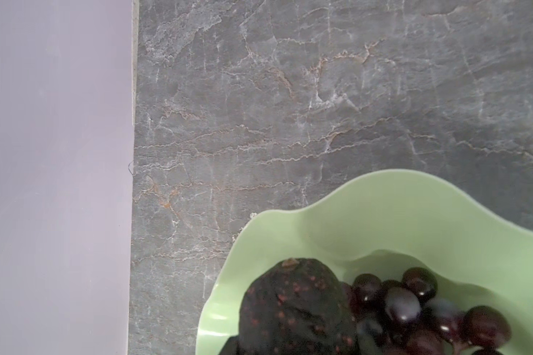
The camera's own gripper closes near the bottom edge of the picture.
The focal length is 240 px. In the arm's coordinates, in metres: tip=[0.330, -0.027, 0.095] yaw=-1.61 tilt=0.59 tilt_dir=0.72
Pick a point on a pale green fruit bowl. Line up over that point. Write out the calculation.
Pale green fruit bowl: pixel (397, 220)
Where the gripper would land: (291, 354)
Gap right in the picture ≈ 0.035 m
Gap up in the picture ≈ 0.046 m
Picture right, in the arm's axes = (cos(yaw), sin(yaw)) = (cos(-1.61), sin(-1.61)) = (-0.039, -0.999)
Picture up, in the arm's axes = (-sin(yaw), cos(yaw)) = (0.999, -0.039)
Move = gap right × picture right + gap up × picture up = 0.035 × (-0.039, -0.999) + 0.046 × (0.999, -0.039) = (0.045, -0.037) m
New position = tip + move = (0.330, -0.027) + (0.045, -0.037) = (0.375, -0.064) m
Length of the move = √(0.045² + (-0.037)²) = 0.058 m
Already lined up (within 0.02 m)? 0.058 ≥ 0.02, so no
